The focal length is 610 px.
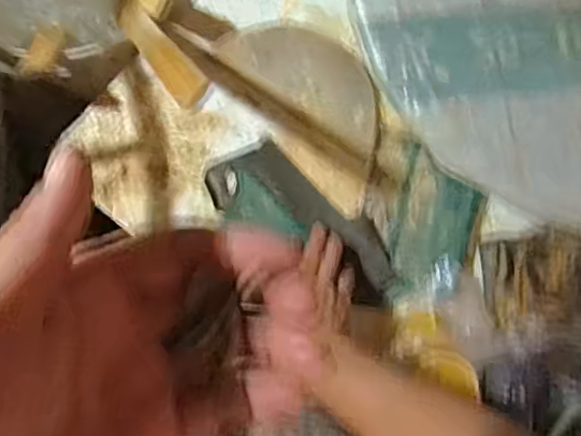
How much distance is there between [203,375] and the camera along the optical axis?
218 millimetres

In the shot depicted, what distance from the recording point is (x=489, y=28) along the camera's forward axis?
0.633 metres

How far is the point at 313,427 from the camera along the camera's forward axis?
555 millimetres

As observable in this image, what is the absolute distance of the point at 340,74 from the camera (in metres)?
0.665

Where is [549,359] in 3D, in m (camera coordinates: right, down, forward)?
(0.266, 0.142, 0.619)

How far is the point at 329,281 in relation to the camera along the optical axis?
0.596 m

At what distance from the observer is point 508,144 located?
62.9cm

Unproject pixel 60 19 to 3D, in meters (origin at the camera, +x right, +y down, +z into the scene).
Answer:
(-0.265, -0.234, 0.719)

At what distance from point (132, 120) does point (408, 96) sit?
299 mm

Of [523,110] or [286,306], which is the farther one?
[523,110]

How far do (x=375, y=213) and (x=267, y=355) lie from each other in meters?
0.461

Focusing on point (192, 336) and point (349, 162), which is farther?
point (349, 162)

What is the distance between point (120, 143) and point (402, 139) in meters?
0.305

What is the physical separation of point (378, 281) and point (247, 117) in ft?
0.747

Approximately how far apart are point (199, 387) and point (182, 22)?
1.823ft

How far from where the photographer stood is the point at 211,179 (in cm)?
66.5

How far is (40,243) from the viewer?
181 mm

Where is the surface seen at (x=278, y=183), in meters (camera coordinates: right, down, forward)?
(-0.010, -0.040, 0.659)

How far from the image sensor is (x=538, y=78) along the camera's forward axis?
0.633m

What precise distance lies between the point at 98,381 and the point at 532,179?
53.6 centimetres

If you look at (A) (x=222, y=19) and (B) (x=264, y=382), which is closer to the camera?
(B) (x=264, y=382)
